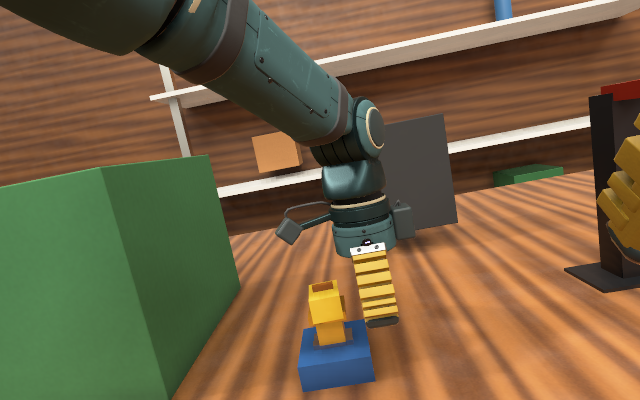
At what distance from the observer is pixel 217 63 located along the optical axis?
8.70 inches

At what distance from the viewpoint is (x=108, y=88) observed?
1.501 meters

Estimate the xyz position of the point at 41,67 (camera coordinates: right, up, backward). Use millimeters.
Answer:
(-1173, 558, -1497)

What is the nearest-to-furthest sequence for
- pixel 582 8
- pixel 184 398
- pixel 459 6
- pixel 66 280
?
pixel 66 280, pixel 184 398, pixel 582 8, pixel 459 6

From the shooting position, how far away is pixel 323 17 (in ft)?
4.674

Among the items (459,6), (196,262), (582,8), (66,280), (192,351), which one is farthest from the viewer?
(459,6)

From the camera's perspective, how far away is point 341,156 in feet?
1.213

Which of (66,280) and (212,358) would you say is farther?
(212,358)

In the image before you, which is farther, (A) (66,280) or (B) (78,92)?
(B) (78,92)

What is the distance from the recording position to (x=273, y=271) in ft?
2.617

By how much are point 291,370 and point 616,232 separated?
0.392m

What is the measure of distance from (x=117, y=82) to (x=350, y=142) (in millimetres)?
1509

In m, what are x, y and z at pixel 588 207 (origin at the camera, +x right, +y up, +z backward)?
(0.609, -0.017, -0.806)

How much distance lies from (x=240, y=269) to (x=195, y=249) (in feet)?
1.036

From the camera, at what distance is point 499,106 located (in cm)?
145.7

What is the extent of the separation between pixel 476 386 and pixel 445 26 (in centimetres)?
142.2

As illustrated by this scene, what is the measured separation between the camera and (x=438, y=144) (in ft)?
2.264

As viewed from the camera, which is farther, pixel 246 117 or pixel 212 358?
pixel 246 117

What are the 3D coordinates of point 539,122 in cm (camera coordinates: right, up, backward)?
(90.4, 31.9, -146.2)

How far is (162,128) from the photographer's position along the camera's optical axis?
152.1 centimetres

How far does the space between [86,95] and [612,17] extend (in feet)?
7.020

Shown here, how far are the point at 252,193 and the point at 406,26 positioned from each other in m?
0.933

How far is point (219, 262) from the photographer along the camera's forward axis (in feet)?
2.116
